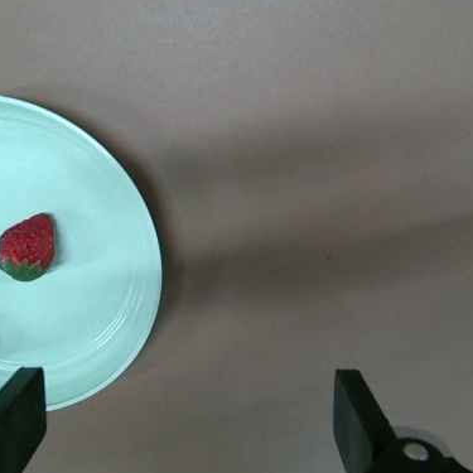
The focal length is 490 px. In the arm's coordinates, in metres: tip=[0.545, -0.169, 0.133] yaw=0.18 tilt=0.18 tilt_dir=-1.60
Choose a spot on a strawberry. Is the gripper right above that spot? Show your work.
Strawberry: at (25, 251)
Where the gripper would land: (213, 236)
Gap right in the picture ≈ -0.104 m
Gap up in the picture ≈ 0.003 m
Picture right, in the arm's axes = (cos(yaw), sin(yaw)) = (cos(0.18), sin(0.18)) = (0.984, 0.179)
Picture up, in the arm's axes = (-sin(yaw), cos(yaw)) = (-0.179, 0.984)
Move = gap right × picture right + gap up × picture up = -0.104 × (0.984, 0.179) + 0.003 × (-0.179, 0.984) = (-0.103, -0.016) m
Target = tip + move = (0.545, -0.169) + (-0.103, -0.016) = (0.442, -0.185) m
Distance to move = √((-0.103)² + (-0.016)²) = 0.104 m
Lined up (within 0.02 m)? 0.104 ≥ 0.02, so no
